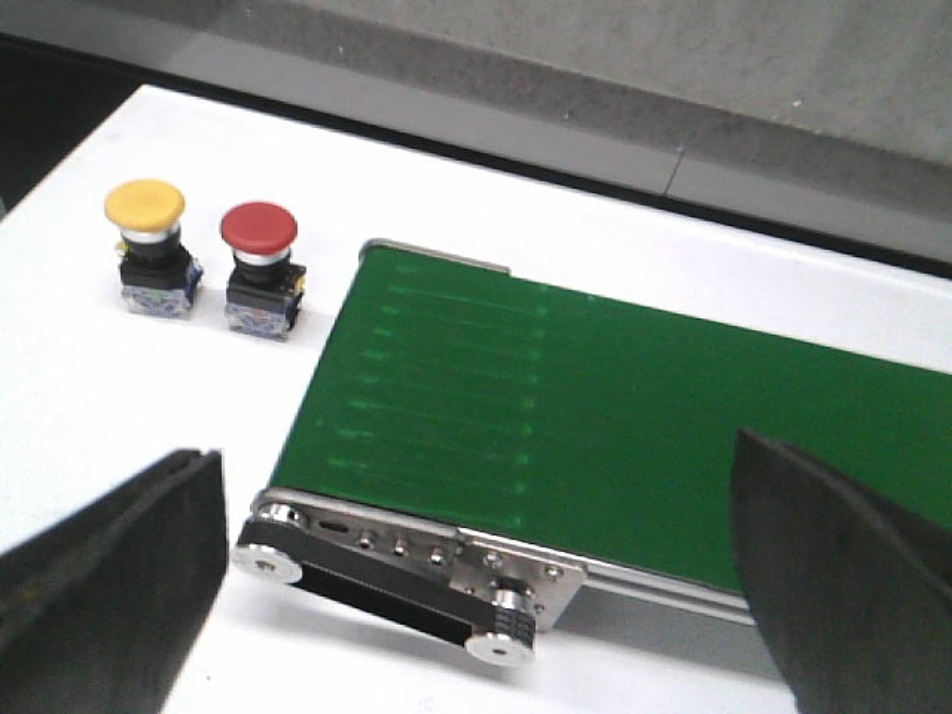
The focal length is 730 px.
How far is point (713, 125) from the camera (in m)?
0.503
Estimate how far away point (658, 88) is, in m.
0.498
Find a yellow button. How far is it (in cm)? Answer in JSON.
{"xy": [143, 208], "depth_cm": 37.6}
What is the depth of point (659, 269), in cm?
51.4
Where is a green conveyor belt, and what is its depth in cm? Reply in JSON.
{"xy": [595, 403], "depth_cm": 33.8}
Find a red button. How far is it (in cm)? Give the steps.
Position in the image: (261, 229)
Edges: (220, 229), (296, 229)
Size in pixels = 296 − 220 = 76 px
Actual size ≈ 3.7 cm
Distance from the camera = focal length × actual size / size in pixels = 730 × 3.7 / 76 = 35.5 cm
